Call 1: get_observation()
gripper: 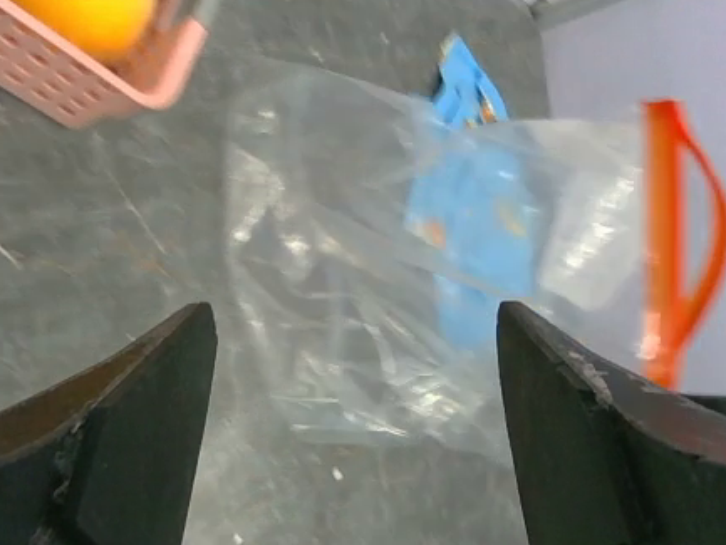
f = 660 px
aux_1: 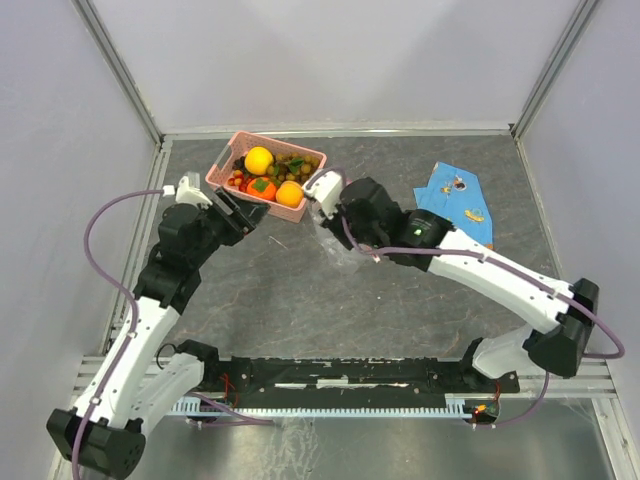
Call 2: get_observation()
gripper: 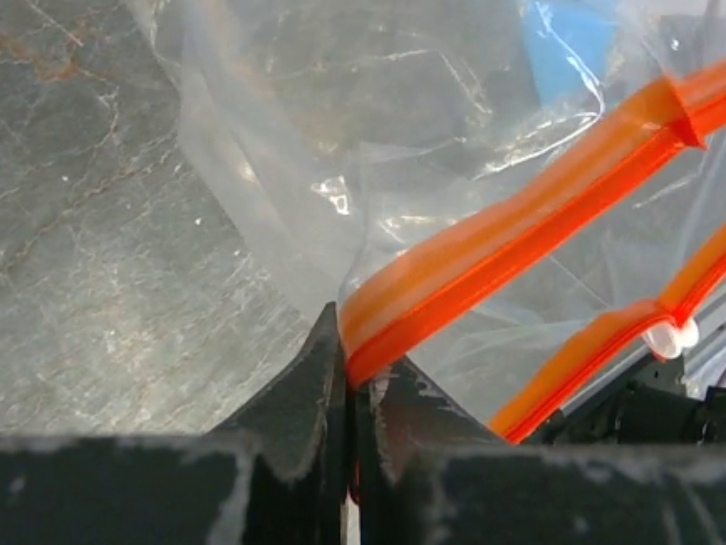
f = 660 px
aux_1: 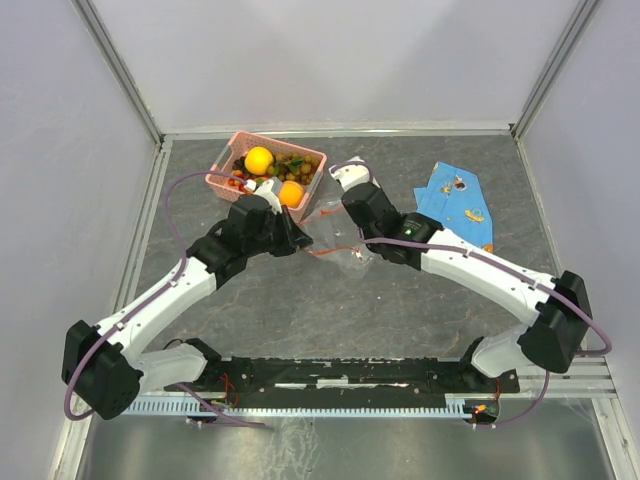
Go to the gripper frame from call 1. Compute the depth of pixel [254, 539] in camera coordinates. 17.3 inches.
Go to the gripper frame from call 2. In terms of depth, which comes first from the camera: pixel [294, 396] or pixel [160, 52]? Pixel [294, 396].
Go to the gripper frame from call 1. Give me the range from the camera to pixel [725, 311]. 30.8 inches.
